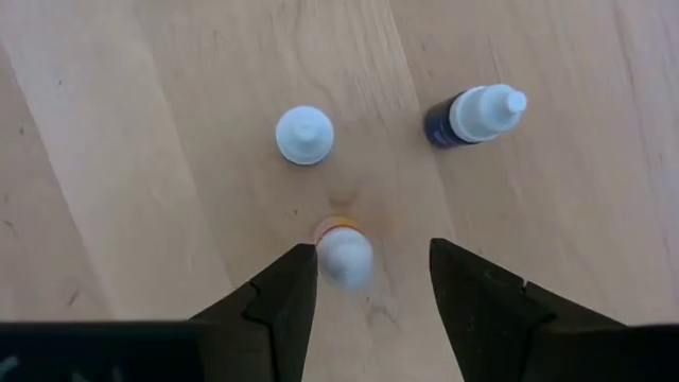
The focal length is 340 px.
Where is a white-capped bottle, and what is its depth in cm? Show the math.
Pixel: (305, 135)
Endpoints: (304, 106), (304, 165)
Span in the image = 165 - 106 = 59 px
Physical span ~ 1.7 cm
Distance = focal length * physical span / span in the image = 340 * 1.7 / 59 = 9.8 cm
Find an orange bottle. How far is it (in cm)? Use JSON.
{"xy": [344, 253], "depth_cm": 9.6}
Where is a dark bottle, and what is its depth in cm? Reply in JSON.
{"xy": [473, 115], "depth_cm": 10.2}
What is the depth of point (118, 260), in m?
0.128
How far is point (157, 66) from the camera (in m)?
0.126
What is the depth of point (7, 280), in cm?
12.4
